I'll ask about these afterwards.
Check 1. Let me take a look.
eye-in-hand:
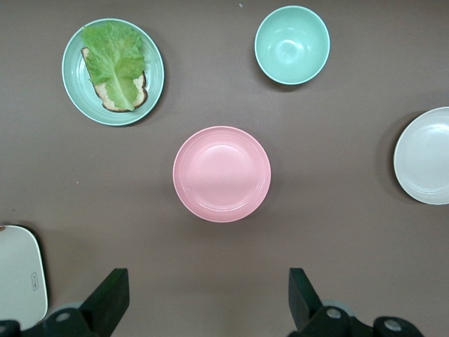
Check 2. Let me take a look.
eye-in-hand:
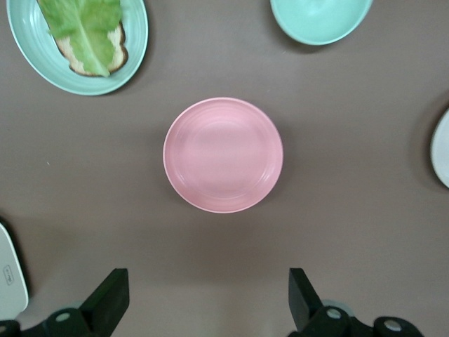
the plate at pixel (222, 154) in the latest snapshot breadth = 7.9 inches
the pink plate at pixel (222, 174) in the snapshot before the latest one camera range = 22.6 inches
